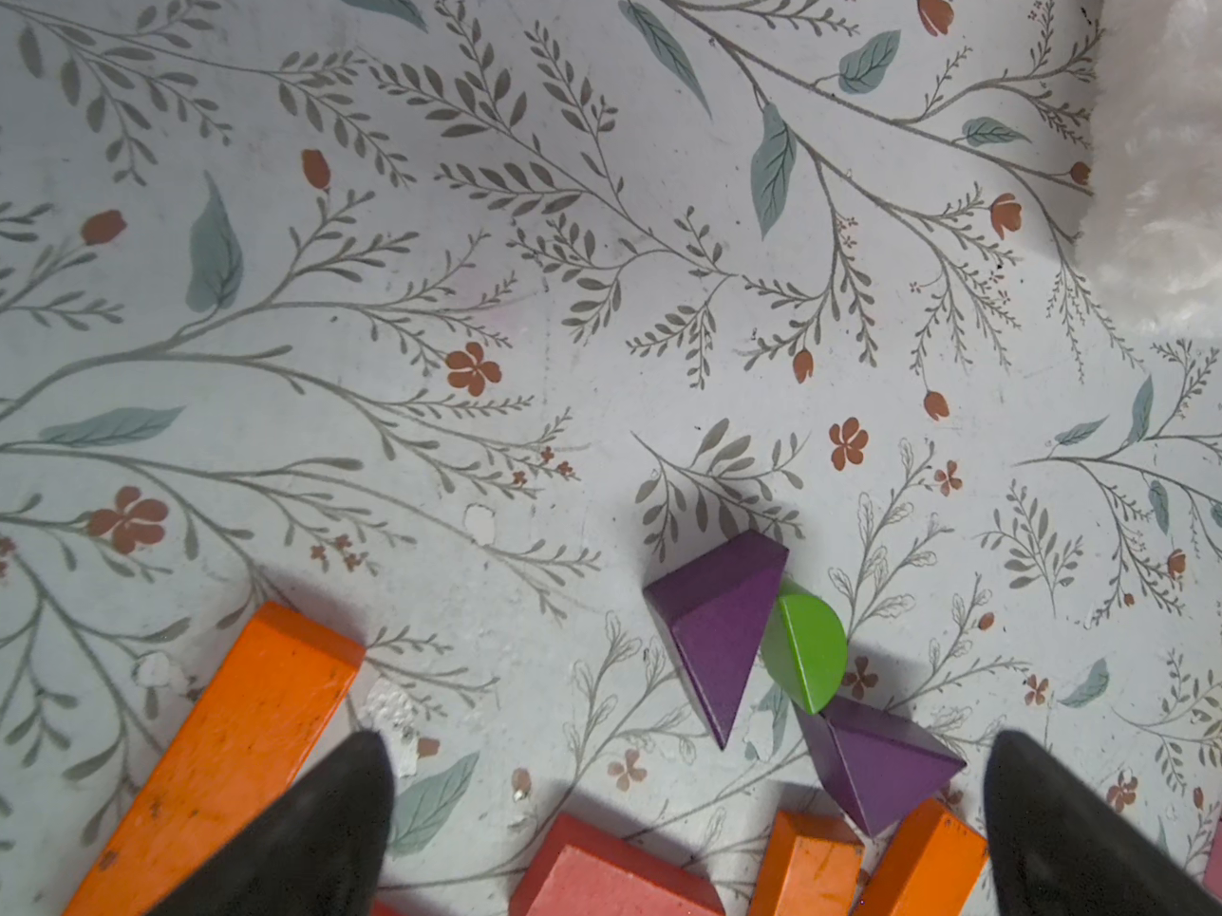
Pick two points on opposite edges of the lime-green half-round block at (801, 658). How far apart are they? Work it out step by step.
Physical size ≈ 3.0 cm
Opposite edges: (788, 695), (824, 602)
Apparent size = √((824 − 788)² + (695 − 602)²) = 100 px
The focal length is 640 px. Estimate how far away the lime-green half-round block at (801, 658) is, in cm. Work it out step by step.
Depth = focal length × physical size / apparent size = 640 × 3.0 / 100 = 19.2 cm
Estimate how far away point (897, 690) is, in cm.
22.8
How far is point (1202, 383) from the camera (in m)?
0.269
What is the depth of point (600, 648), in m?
0.193
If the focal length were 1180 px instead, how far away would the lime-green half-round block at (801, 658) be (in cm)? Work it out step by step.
Depth = focal length × physical size / apparent size = 1180 × 3.0 / 100 = 35.4 cm
